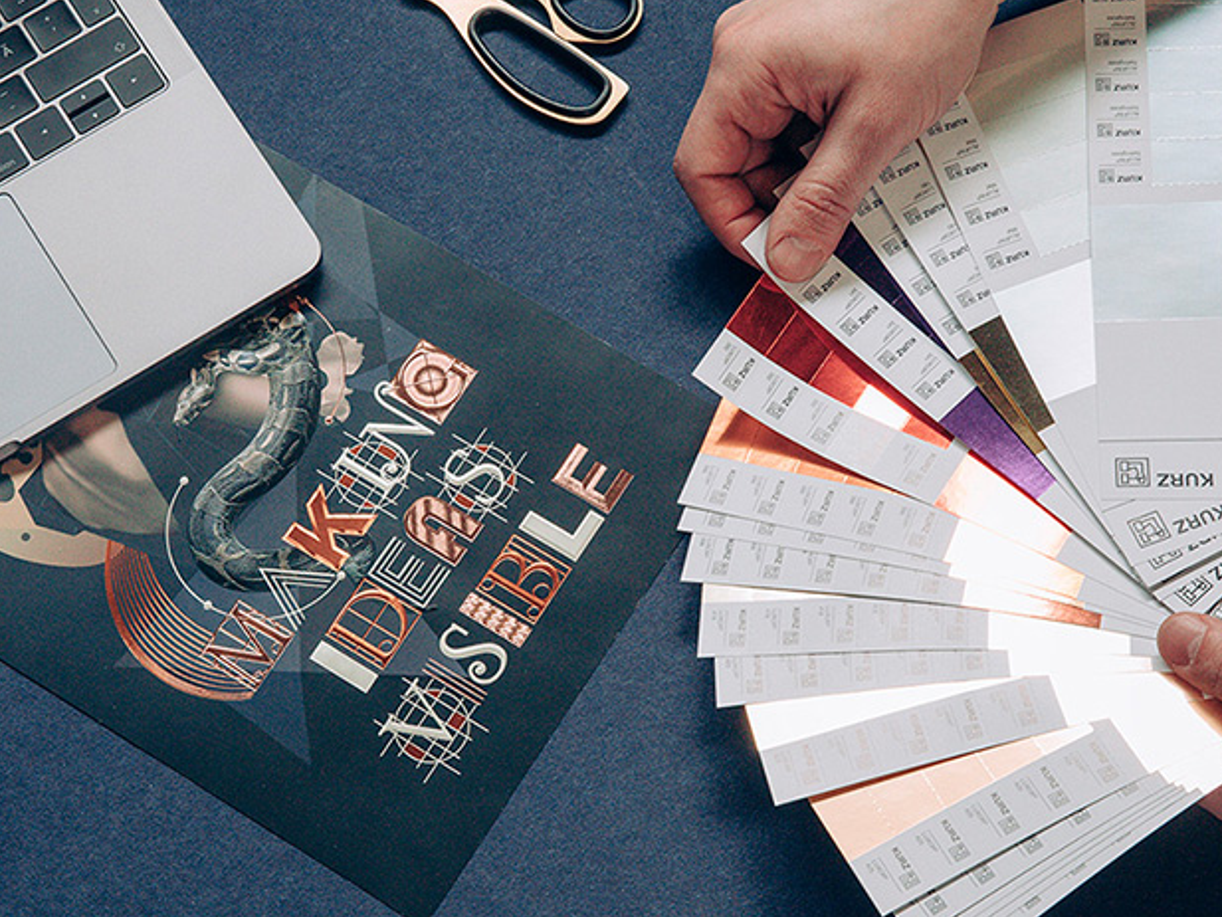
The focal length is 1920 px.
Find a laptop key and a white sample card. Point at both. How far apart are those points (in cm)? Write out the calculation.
Laptop key: at (80, 60), depth ≈ 70.3 cm
White sample card: at (1199, 224), depth ≈ 69.7 cm
Difference in the image plane ≈ 41.3 cm
Depth difference = 70.3 - 69.7 = 0.6 cm
Distance = sqrt(difference in the image plane^2 + depth difference^2) = sqrt(41.3^2 + 0.6^2) = 41.3 cm
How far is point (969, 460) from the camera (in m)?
0.705
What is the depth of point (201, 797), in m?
0.719
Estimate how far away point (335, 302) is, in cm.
73.5
